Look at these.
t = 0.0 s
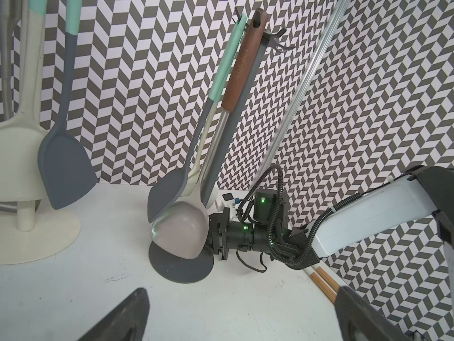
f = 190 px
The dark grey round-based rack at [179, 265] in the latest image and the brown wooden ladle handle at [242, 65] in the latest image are 36.8cm apart.
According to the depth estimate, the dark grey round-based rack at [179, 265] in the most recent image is 38.4cm from the camera.
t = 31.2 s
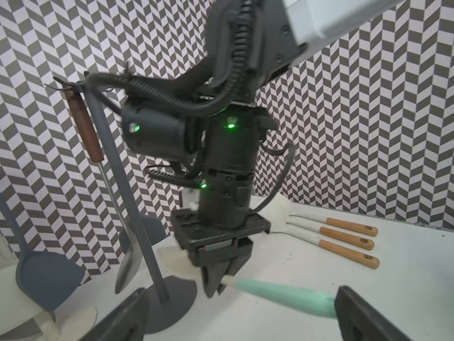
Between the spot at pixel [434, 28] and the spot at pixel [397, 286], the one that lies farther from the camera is the spot at pixel [434, 28].
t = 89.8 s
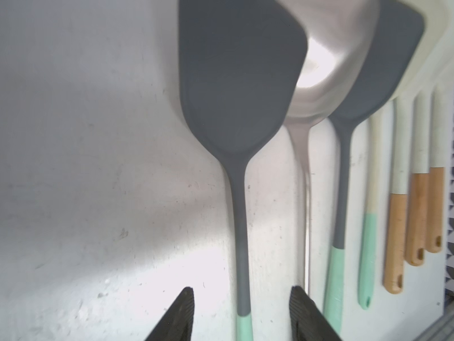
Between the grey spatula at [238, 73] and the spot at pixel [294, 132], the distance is 7.7cm.
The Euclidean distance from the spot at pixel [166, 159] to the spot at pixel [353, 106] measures 17.9cm.
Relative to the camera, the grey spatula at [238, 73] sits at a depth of 12.8cm.
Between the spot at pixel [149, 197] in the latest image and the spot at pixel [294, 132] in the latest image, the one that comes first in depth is the spot at pixel [149, 197] in the latest image.
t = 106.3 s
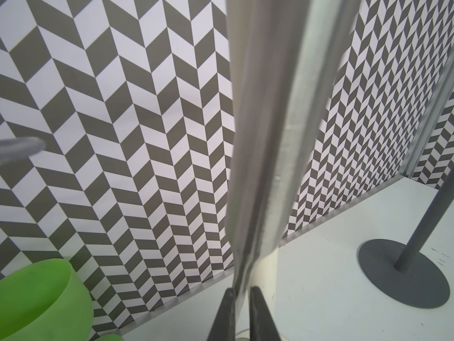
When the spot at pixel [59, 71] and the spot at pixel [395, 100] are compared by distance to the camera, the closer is the spot at pixel [59, 71].
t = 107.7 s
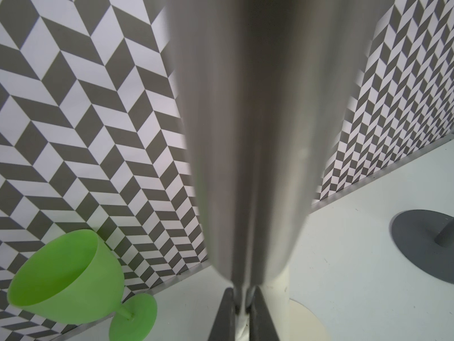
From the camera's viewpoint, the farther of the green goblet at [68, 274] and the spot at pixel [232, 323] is the green goblet at [68, 274].
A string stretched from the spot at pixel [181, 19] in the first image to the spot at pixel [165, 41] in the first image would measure 6.1cm.
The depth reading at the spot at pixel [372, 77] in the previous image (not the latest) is 37.3cm.
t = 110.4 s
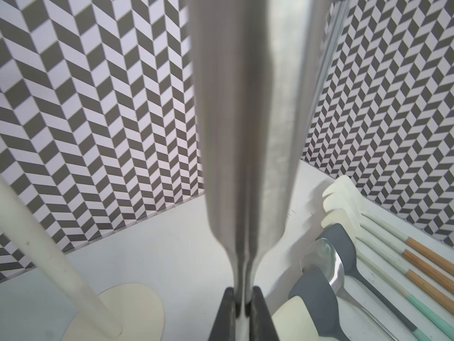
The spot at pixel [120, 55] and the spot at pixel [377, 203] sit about 80.9cm from each other.
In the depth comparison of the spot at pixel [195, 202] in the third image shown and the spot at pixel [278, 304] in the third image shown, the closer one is the spot at pixel [195, 202] in the third image shown.
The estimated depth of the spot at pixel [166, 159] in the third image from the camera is 13.3cm.
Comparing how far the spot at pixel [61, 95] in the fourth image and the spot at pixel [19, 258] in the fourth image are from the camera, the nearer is the spot at pixel [61, 95] in the fourth image.
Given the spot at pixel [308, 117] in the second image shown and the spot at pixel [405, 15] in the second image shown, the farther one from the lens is the spot at pixel [308, 117] in the second image shown.
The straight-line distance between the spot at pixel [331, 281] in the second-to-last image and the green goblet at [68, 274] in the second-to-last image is 37.6cm.
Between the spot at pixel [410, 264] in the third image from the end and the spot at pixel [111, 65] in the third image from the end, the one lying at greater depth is the spot at pixel [410, 264] in the third image from the end.
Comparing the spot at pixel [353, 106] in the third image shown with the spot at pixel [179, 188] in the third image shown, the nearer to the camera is the spot at pixel [179, 188] in the third image shown.
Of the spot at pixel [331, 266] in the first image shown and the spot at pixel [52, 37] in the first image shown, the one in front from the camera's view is the spot at pixel [52, 37] in the first image shown.
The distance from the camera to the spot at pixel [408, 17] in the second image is 42.5cm.
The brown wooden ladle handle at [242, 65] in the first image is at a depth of 30.7cm.
